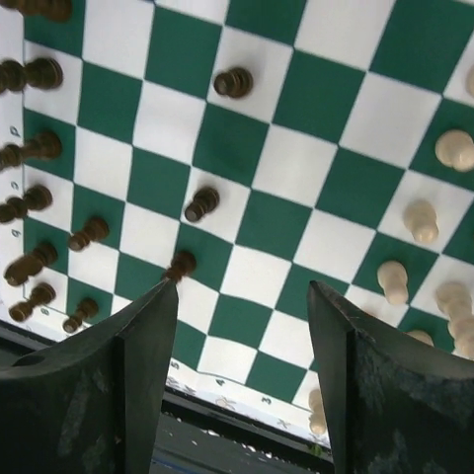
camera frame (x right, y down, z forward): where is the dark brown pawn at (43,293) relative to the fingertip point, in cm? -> -14.6, 2.0, 13.5
